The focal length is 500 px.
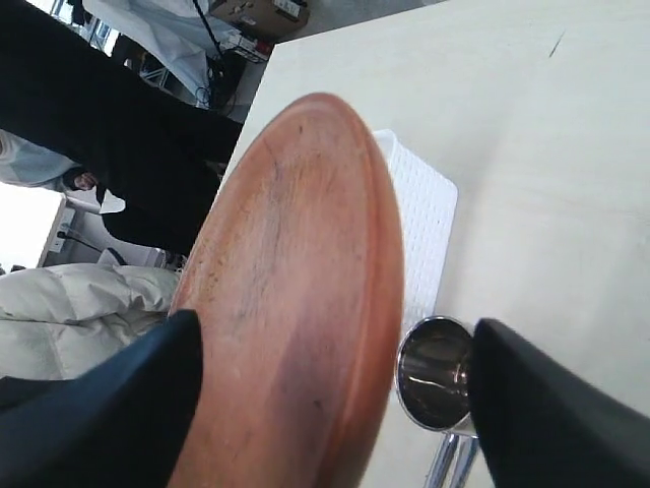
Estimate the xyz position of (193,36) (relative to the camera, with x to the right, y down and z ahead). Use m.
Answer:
(-0.731, -1.047, 2.819)

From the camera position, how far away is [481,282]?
38.6 cm

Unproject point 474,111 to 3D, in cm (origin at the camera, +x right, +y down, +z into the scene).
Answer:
(13.4, -10.0, 44.8)

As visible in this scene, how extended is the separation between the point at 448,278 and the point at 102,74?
4.158 feet

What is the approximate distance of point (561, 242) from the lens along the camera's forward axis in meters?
0.345

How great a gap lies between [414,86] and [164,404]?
0.484m

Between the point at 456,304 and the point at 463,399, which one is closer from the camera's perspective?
the point at 463,399

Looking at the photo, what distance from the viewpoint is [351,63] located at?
0.648 meters

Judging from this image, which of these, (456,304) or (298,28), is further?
(298,28)

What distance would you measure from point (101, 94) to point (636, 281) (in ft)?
4.484

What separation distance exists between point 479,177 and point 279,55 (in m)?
0.530

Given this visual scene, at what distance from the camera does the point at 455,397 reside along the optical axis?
33.7cm

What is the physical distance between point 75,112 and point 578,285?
1324 mm

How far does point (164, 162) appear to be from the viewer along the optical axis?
1493 mm

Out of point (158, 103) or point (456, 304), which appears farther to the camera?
point (158, 103)

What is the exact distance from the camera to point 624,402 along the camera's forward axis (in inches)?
11.27

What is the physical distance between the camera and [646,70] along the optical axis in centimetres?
33.6

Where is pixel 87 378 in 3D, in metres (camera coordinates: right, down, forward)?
(-0.039, 0.026, 0.083)

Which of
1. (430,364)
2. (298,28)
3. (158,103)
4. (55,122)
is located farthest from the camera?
(298,28)

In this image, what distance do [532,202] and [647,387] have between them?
144 mm

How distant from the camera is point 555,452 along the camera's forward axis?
8.0cm

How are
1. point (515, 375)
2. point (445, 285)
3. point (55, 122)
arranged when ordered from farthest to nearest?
point (55, 122)
point (445, 285)
point (515, 375)

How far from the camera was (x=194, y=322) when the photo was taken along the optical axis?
0.364 feet
